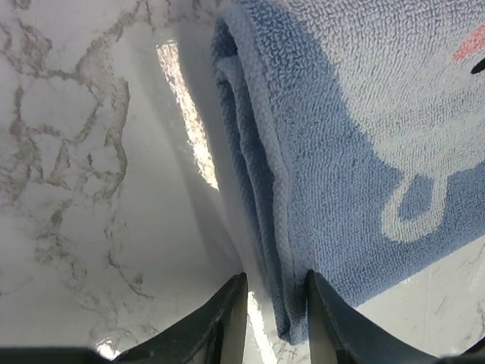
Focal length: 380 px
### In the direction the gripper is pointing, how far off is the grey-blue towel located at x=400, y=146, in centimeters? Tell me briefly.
About 3.5 cm.

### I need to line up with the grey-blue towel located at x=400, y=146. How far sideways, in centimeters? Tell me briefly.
4.7 cm to the right, approximately.

